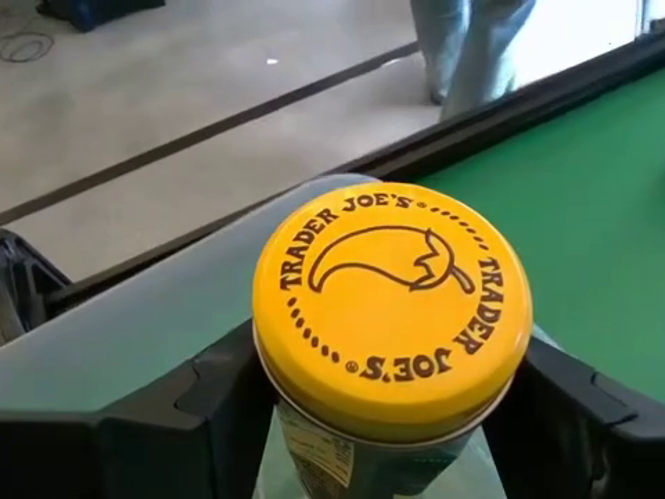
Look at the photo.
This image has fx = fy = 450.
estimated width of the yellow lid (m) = 0.046
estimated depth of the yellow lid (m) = 0.074
